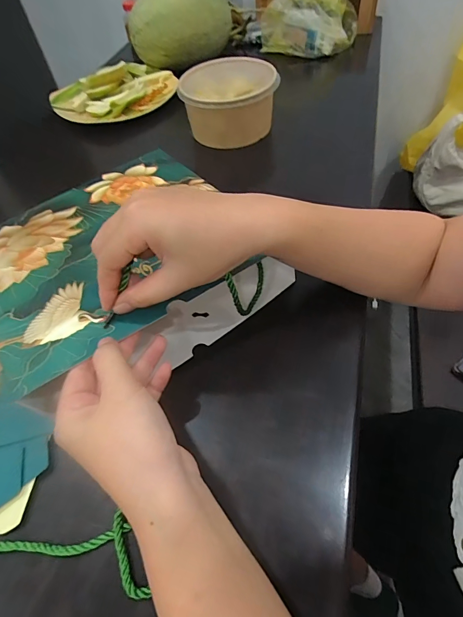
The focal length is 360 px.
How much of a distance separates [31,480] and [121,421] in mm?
141

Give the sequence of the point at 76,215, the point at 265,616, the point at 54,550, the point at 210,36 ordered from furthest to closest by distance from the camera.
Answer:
the point at 210,36 → the point at 76,215 → the point at 54,550 → the point at 265,616

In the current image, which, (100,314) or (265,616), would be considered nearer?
(265,616)

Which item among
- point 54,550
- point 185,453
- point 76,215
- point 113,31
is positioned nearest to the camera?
point 185,453

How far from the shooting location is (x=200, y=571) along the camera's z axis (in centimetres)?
17.6

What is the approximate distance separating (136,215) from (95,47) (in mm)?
1252

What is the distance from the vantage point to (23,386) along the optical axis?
0.24m

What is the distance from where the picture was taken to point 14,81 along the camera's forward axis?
1247mm

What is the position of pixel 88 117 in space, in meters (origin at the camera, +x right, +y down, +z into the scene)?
(-0.245, -0.327, 0.622)

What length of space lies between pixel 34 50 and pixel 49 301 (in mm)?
1306

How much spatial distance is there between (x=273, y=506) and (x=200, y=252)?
0.627ft

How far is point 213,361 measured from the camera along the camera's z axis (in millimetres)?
337

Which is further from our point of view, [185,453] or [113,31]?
[113,31]

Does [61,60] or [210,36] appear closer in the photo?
[210,36]

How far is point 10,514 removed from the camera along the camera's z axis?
0.890ft

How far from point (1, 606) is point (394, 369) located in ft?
3.42

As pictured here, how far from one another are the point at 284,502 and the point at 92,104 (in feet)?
2.27

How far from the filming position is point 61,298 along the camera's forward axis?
29.7 cm

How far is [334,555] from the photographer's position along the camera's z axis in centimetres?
24.9

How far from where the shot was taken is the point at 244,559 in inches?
7.71

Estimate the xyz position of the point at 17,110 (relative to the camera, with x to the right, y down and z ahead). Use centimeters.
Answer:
(-77.5, -71.7, 131.3)

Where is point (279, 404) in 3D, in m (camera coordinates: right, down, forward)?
(0.041, 0.082, 0.311)

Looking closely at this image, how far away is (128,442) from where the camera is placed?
0.656 feet
